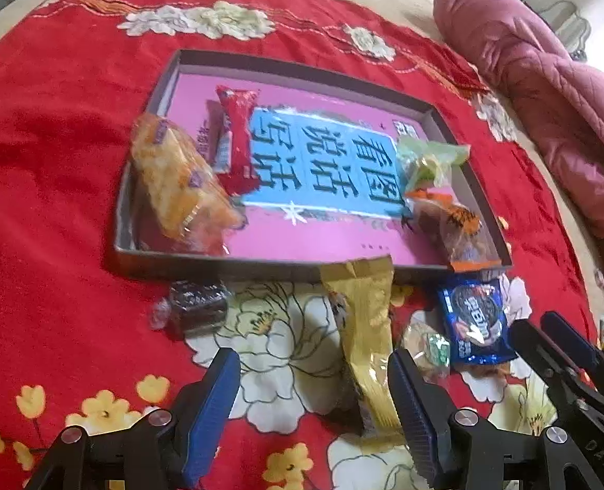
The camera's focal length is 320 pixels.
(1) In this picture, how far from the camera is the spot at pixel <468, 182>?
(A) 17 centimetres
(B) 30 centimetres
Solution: (B)
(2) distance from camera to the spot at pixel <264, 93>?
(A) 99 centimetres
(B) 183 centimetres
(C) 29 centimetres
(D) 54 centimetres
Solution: (C)
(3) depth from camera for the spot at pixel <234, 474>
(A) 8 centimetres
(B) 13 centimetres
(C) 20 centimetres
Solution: (B)
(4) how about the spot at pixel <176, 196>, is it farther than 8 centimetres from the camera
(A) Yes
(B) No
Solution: (A)
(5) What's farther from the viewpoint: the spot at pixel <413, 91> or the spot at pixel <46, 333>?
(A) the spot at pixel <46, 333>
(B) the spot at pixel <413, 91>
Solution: (B)
